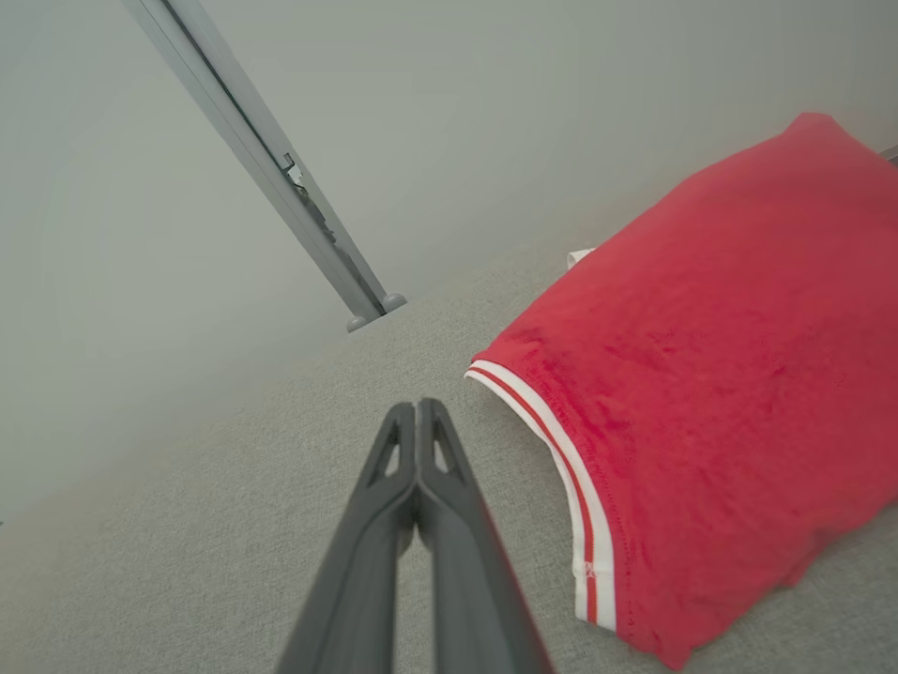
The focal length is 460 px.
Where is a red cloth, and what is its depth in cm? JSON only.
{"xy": [752, 372], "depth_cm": 17.5}
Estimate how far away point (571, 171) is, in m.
0.674
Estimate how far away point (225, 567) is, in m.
0.301
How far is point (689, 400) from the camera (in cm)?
18.2
